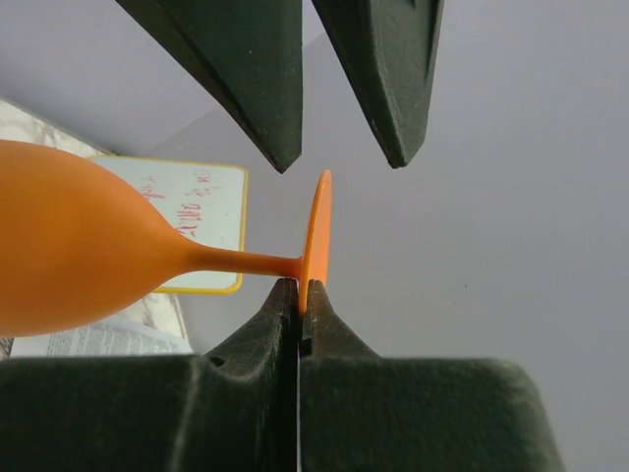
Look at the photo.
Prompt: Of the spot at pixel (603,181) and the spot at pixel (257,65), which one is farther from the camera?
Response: the spot at pixel (603,181)

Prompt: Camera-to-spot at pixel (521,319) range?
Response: 53.8 cm

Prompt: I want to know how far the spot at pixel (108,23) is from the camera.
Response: 59.9 cm

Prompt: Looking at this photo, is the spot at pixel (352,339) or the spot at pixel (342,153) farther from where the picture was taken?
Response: the spot at pixel (342,153)

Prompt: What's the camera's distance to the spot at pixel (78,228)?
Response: 12.6 cm

